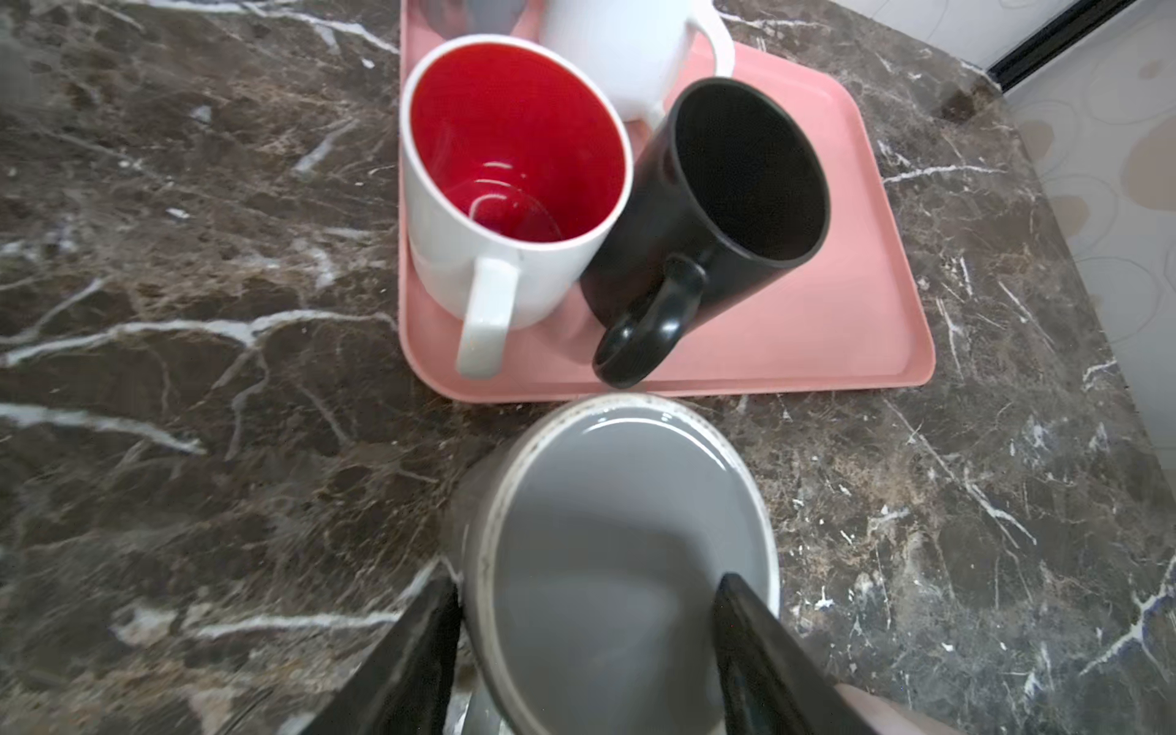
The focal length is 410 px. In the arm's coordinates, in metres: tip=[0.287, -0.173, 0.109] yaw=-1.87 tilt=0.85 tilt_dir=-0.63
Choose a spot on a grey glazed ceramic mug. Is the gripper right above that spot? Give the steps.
Grey glazed ceramic mug: at (610, 502)
Spot straight below the gripper: (579, 605)
Error right in the picture ≈ 0.004 m
Error up in the picture ≈ 0.021 m
Picture right, in the arm's axes = (cos(yaw), sin(yaw)) = (cos(-1.87), sin(-1.87)) = (-0.295, -0.956)
Picture up, in the arm's axes = (-sin(yaw), cos(yaw)) = (0.956, -0.295)
Move = error right · picture right + error up · picture up = 0.004 · (-0.295, -0.956) + 0.021 · (0.956, -0.295) = (0.019, -0.010) m
New position = tip + move = (0.287, -0.173) + (0.019, -0.010) = (0.306, -0.183) m
Distance to move = √(0.019² + (-0.010)²) = 0.021 m
Lined up (within 0.02 m)? 0.021 ≥ 0.02, so no
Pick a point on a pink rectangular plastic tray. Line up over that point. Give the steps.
Pink rectangular plastic tray: at (827, 355)
Spot straight below the gripper: (579, 605)
Error right in the picture ≈ 0.223 m
Error up in the picture ≈ 0.118 m
Picture right, in the arm's axes = (cos(yaw), sin(yaw)) = (cos(-1.87), sin(-1.87)) = (-0.295, -0.956)
Picture up, in the arm's axes = (-sin(yaw), cos(yaw)) = (0.956, -0.295)
Move = error right · picture right + error up · picture up = 0.223 · (-0.295, -0.956) + 0.118 · (0.956, -0.295) = (0.047, -0.248) m
New position = tip + move = (0.287, -0.173) + (0.047, -0.248) = (0.334, -0.421) m
Distance to move = √(0.047² + (-0.248)²) = 0.252 m
Lined up already (within 0.02 m)? 0.252 ≥ 0.02, so no
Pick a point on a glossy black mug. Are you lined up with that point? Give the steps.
Glossy black mug: at (732, 211)
Spot straight below the gripper: (579, 605)
Error right in the picture ≈ 0.103 m
Error up in the picture ≈ 0.162 m
Picture right, in the arm's axes = (cos(yaw), sin(yaw)) = (cos(-1.87), sin(-1.87)) = (-0.295, -0.956)
Picture up, in the arm's axes = (-sin(yaw), cos(yaw)) = (0.956, -0.295)
Move = error right · picture right + error up · picture up = 0.103 · (-0.295, -0.956) + 0.162 · (0.956, -0.295) = (0.124, -0.146) m
New position = tip + move = (0.287, -0.173) + (0.124, -0.146) = (0.411, -0.319) m
Distance to move = √(0.124² + (-0.146)²) = 0.192 m
Lined up (within 0.02 m)? 0.192 ≥ 0.02, so no
